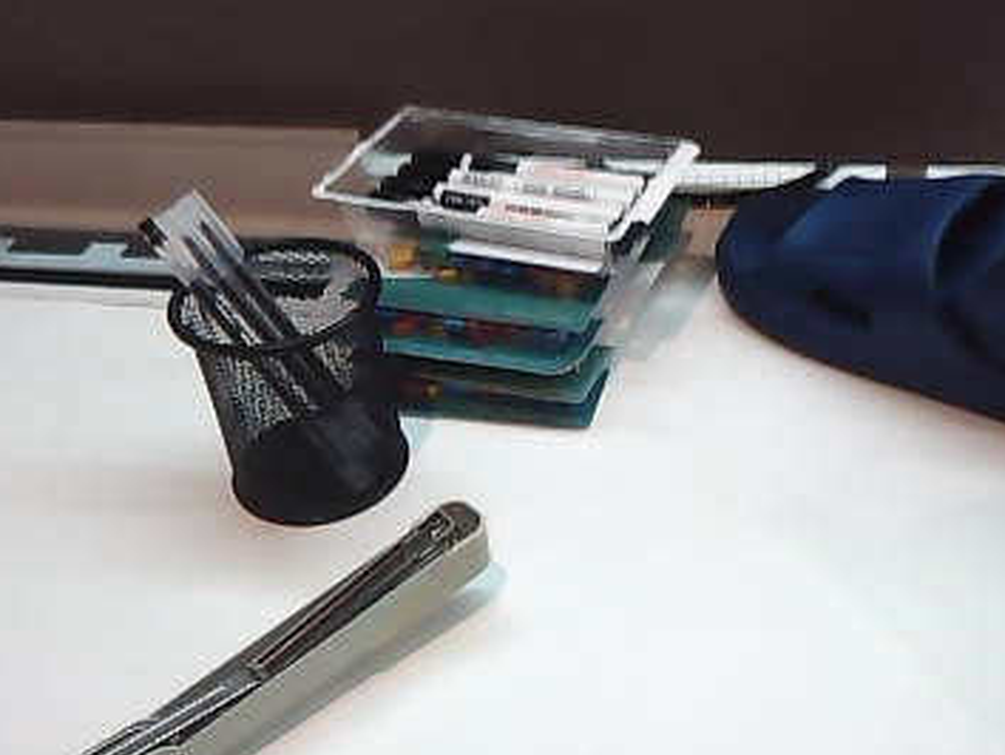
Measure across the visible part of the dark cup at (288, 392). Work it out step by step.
Real size: about 12.8 cm
Edge pixels: (264, 242), (310, 522)
Size in pixels = sqrt((310 - 264)^2 + (522 - 242)^2) = 284 px
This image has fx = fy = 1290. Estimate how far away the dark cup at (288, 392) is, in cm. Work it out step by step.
Distance from the camera = focal length * real size / size in pixels = 1290 * 12.8 / 284 = 58.1 cm
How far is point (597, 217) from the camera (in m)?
0.632
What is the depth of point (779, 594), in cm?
52.7
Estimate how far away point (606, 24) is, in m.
0.721
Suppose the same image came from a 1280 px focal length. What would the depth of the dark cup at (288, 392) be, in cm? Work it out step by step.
Distance from the camera = focal length * real size / size in pixels = 1280 * 12.8 / 284 = 57.7 cm
